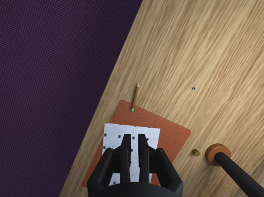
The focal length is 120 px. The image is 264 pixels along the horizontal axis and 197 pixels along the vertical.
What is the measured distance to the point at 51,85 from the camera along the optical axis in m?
1.060

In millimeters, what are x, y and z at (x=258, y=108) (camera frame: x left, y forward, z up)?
(-463, 432, -37)

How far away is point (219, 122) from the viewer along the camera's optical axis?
44.2 centimetres

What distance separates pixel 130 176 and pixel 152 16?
598 mm

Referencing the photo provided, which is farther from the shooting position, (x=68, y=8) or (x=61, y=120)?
(x=61, y=120)

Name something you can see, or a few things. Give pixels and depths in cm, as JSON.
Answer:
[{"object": "gear", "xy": [196, 152], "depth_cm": 44.4}, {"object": "pencil", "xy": [135, 97], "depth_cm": 41.1}]

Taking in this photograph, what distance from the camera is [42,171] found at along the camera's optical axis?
4.096 ft

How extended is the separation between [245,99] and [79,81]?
1.090 meters

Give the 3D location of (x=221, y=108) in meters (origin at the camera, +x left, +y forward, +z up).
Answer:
(-0.328, 0.432, -0.038)

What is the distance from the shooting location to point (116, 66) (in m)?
0.398

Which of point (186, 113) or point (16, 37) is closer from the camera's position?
point (186, 113)

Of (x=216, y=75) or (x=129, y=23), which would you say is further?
(x=129, y=23)

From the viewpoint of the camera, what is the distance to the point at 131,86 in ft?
1.354

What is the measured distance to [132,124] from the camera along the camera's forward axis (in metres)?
0.442

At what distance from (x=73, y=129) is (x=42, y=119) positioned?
303 mm

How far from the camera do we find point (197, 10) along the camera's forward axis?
365 millimetres

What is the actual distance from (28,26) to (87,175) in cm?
121.1

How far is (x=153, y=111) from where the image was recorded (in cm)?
43.2
